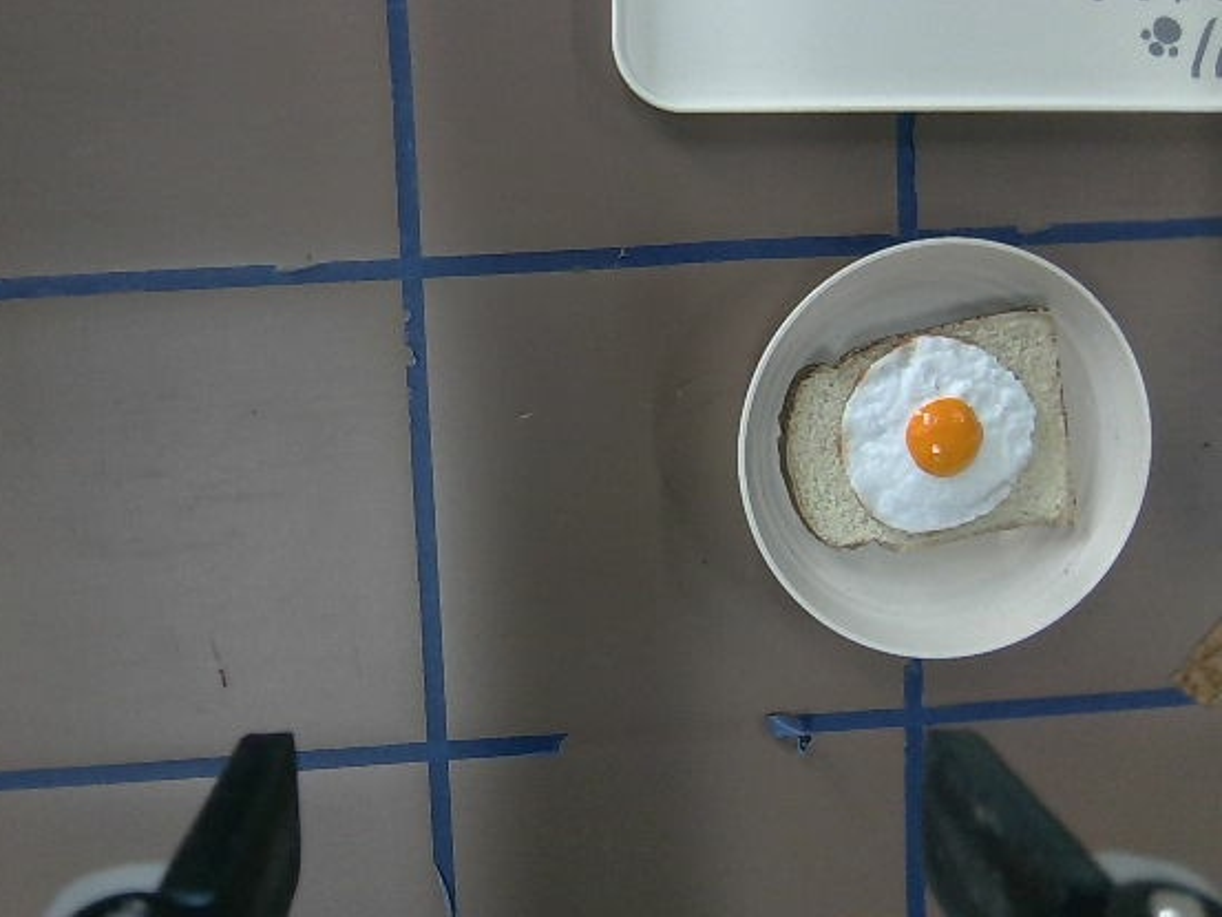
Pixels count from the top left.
Check whether the width of the plate at (973,595) is under 9.4cm.
a) Yes
b) No
b
How far is the plate at (973,595) from me, looking through this camera?
a) 50cm
b) 109cm
a
distance camera the bread at (1017,336)
a) 25cm
b) 48cm
b
